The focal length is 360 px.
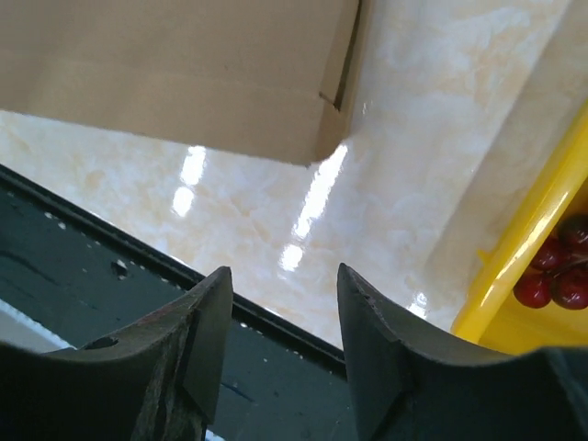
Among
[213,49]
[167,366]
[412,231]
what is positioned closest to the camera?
[167,366]

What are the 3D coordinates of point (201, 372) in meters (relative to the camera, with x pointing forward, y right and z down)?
(0.093, -0.024, 0.039)

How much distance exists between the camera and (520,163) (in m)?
0.210

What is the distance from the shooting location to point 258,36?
6.13 inches

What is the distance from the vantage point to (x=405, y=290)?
0.247 meters

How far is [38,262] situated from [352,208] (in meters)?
0.295

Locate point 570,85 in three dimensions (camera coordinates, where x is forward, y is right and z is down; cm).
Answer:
(19.4, 15.1, -7.5)

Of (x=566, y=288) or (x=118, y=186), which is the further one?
(x=118, y=186)

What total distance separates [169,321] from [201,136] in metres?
0.096

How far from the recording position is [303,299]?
10.65 inches

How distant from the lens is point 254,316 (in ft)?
0.944

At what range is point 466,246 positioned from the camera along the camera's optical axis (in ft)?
0.751

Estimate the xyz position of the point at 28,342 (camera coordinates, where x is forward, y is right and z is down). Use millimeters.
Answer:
(364, -272, 121)

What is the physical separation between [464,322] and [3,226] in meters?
0.395

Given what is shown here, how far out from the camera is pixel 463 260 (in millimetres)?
232

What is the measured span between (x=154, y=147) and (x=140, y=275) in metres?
0.109

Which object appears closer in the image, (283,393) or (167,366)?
(167,366)

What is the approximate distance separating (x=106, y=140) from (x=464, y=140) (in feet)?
0.864

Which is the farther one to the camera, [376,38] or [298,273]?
[298,273]

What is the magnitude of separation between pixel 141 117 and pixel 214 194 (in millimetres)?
109

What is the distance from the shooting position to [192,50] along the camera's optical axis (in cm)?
16.2

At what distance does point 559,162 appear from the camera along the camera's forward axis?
0.162 metres

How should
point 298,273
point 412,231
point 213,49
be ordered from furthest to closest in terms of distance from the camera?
point 298,273, point 412,231, point 213,49
